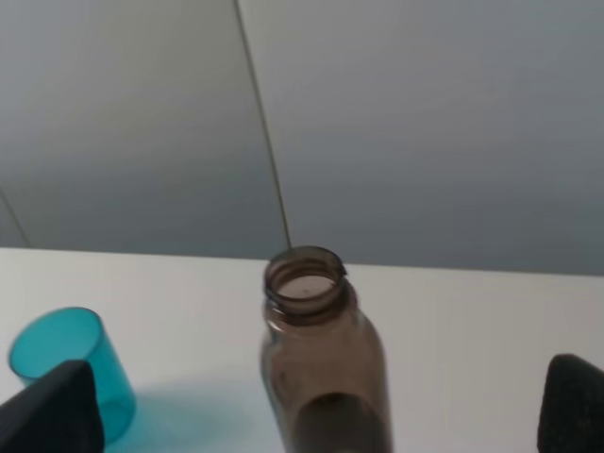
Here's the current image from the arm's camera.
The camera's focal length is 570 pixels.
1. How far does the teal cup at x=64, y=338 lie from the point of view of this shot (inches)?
17.2
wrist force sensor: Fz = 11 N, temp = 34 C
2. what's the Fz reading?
The Fz reading is 11 N.
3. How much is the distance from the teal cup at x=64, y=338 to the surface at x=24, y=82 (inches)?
15.1
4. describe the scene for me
A brown translucent bottle with an open top stands on a white surface near the middle of the view, with a teal cup to its left. Dark gripper fingers show at the lower left and right edges. Behind the surface are plain grey panels.
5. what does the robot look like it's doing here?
It seems to be lining up its open gripper with the brown bottle, possibly to grasp it.
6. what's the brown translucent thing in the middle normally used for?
Holding liquids, like drinking water
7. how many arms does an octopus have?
An octopus has eight arms.
